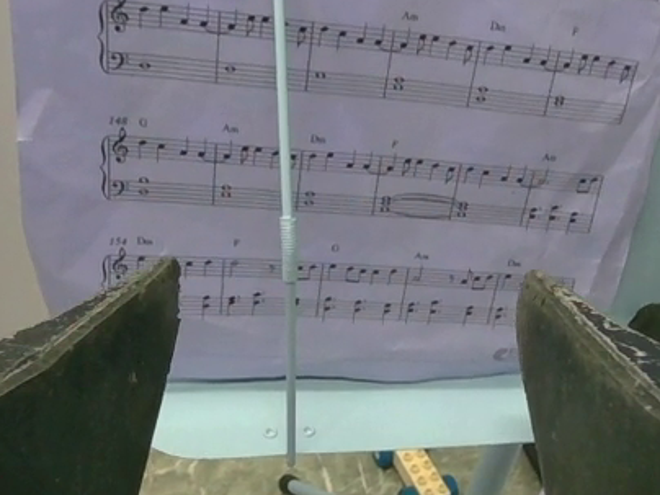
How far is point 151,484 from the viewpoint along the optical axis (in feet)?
2.48

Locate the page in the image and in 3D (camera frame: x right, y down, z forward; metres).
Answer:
(340, 44), at (0.003, -0.062, 0.211)

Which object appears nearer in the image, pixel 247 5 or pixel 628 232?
pixel 247 5

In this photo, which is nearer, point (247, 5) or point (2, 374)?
point (2, 374)

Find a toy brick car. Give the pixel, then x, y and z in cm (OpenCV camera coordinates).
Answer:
(417, 476), at (9.5, 24.3, 76.7)

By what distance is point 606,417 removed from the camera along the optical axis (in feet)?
0.29

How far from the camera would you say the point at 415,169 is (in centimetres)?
23.4

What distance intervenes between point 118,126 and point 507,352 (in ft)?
0.54

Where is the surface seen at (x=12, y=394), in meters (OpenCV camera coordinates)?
(-0.036, 0.017, 0.085)

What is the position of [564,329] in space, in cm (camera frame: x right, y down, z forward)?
(3.7, 1.3, 11.0)

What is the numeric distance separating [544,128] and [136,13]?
0.13 m

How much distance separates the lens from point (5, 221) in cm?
75.3

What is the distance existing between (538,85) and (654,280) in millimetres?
102

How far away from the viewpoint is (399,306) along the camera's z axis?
25.9cm

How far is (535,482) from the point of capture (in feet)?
2.67

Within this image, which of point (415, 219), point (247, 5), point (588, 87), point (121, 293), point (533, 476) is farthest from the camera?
point (533, 476)

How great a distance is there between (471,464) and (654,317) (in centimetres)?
58.9

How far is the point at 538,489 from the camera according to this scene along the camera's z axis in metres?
0.81

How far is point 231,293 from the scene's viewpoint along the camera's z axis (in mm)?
251
